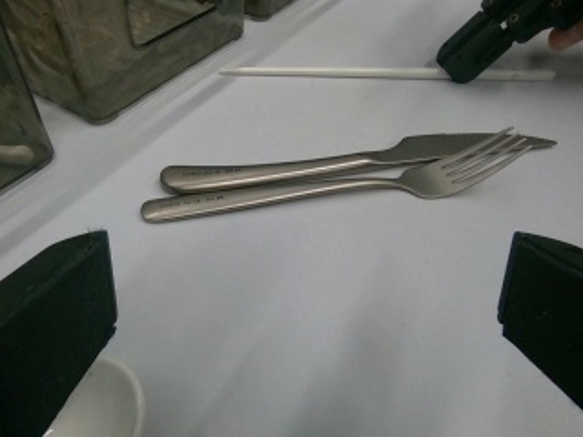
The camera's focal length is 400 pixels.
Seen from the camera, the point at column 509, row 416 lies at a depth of 14.1 cm.
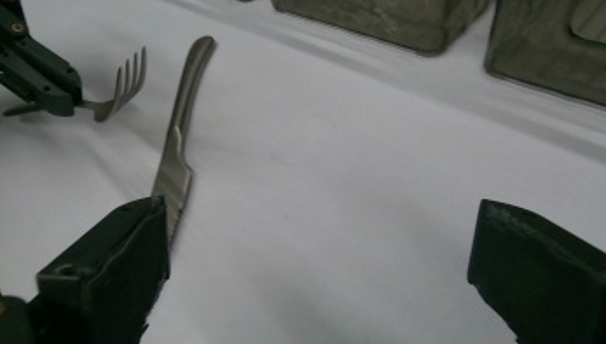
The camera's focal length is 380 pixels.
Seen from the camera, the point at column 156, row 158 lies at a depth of 22.6 cm.
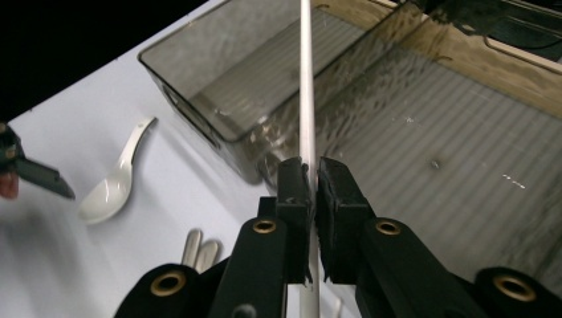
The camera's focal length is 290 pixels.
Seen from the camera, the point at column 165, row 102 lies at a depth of 34.7 cm.
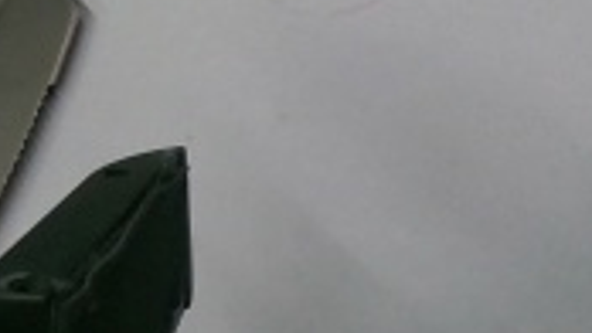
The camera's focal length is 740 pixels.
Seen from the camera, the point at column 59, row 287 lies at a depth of 6.8 cm.
